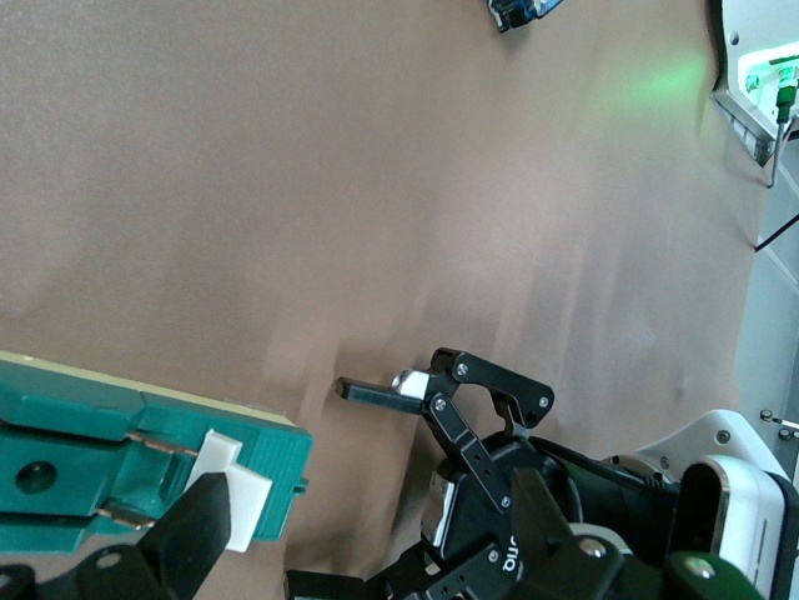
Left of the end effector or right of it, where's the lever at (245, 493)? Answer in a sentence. To line up with the lever at (245, 493), the gripper must shift left.
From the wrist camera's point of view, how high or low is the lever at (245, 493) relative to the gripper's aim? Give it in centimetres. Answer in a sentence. From the hand camera's perspective, the lever at (245, 493) is offset from the gripper centerline by 0.6 cm down.
